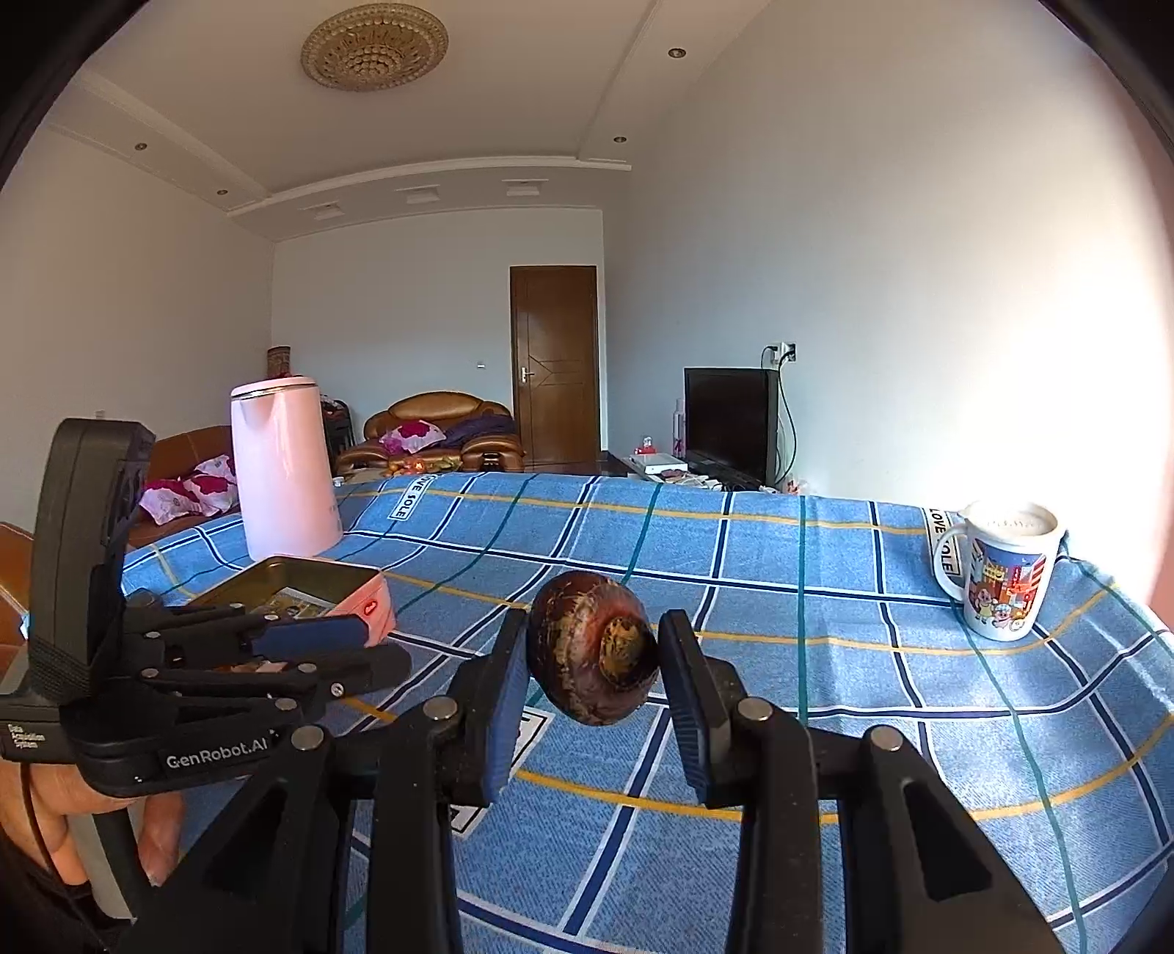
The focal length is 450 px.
**Write the position of the pink kettle relative to the camera as x, y, z, in inches, using the axes x right, y down, z forward.**
[-14.1, -2.8, 16.6]

